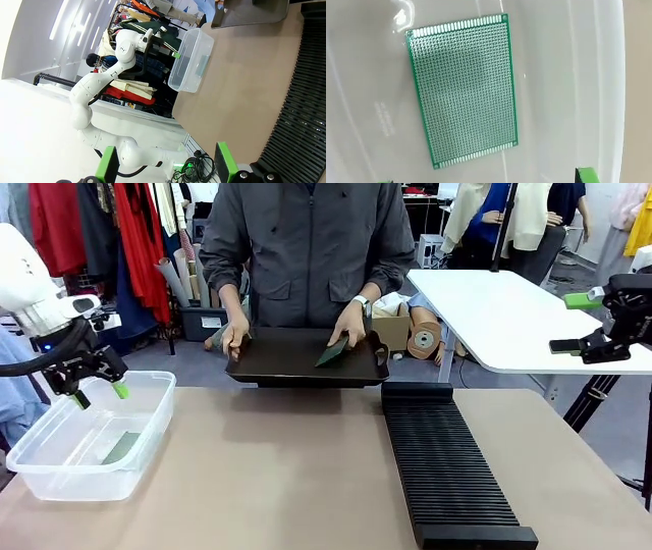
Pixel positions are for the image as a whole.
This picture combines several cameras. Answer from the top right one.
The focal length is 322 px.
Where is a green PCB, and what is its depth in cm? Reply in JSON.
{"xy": [463, 90], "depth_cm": 25.9}
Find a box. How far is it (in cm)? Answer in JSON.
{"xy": [603, 41], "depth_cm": 17.4}
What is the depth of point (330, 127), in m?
0.234
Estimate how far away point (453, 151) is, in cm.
27.5
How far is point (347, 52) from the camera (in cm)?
22.0
